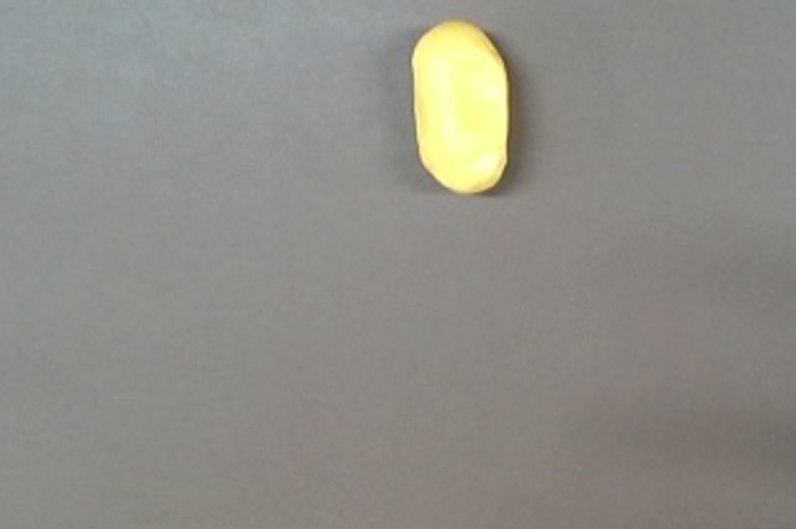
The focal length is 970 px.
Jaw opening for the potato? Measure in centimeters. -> ~6 cm
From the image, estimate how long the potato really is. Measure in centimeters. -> ~9 cm
